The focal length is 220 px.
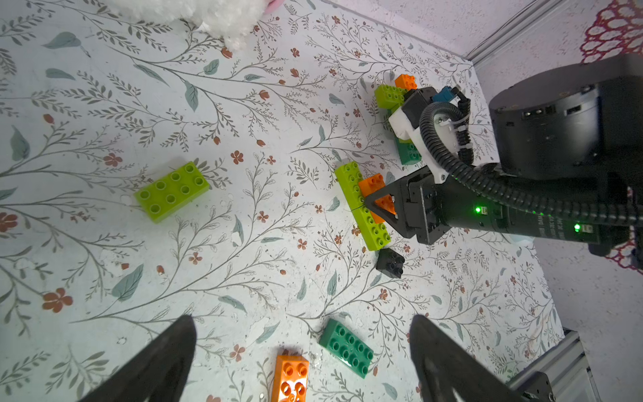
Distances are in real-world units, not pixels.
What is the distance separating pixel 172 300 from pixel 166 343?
18.0cm

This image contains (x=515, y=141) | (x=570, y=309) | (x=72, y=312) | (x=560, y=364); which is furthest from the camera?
(x=570, y=309)

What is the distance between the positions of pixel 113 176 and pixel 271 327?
227 mm

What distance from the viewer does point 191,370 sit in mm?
218

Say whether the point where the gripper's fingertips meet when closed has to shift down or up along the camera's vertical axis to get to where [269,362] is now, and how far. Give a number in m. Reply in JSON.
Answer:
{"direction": "down", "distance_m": 0.120}

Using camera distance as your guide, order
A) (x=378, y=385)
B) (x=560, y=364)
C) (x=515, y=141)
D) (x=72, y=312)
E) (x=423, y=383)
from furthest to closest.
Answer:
(x=560, y=364), (x=378, y=385), (x=72, y=312), (x=515, y=141), (x=423, y=383)

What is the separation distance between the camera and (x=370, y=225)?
0.332m

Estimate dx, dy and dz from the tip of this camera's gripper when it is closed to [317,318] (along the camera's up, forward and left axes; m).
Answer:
(-0.092, 0.190, -0.015)

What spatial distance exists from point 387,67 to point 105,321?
0.587m

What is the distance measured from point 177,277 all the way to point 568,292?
0.860 metres

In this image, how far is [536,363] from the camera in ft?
1.470

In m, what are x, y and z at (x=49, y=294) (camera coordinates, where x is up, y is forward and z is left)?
(-0.077, 0.192, 0.220)

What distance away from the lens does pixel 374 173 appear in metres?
0.387

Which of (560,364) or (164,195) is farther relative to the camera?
(560,364)

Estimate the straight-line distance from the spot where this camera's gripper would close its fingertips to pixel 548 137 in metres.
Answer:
0.176

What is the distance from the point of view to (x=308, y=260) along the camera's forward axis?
0.299m

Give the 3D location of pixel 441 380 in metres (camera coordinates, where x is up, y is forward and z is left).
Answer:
(-0.060, 0.079, -0.048)

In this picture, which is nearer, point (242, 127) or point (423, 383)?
point (423, 383)

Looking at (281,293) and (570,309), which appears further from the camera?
(570,309)

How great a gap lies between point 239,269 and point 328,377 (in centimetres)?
16.4

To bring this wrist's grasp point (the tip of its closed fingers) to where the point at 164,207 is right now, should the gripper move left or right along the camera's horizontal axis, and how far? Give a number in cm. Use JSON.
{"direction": "left", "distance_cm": 14.2}

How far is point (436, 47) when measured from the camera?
60.8 cm

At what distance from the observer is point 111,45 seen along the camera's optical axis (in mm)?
262

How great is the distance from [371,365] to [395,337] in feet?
0.177

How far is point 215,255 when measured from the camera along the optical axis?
0.832 feet

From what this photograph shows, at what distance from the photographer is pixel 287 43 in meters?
0.378

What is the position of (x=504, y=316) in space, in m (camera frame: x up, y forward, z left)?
(-0.218, 0.445, -0.395)
